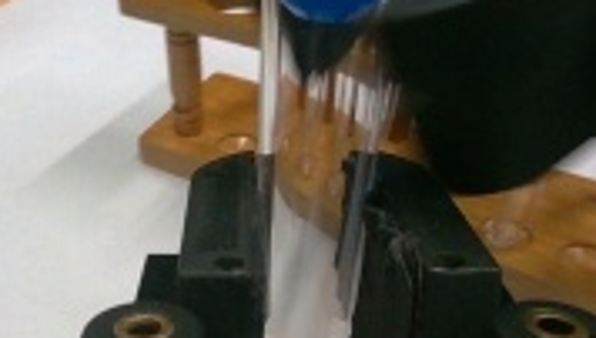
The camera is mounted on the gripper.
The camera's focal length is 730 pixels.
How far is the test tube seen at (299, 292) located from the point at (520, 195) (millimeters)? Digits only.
236
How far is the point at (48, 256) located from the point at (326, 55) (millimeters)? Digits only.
253
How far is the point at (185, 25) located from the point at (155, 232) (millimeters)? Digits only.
87
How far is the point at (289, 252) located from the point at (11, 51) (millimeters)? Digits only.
390
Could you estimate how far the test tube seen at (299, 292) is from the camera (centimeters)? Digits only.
8.3
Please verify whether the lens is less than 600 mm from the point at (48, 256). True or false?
true
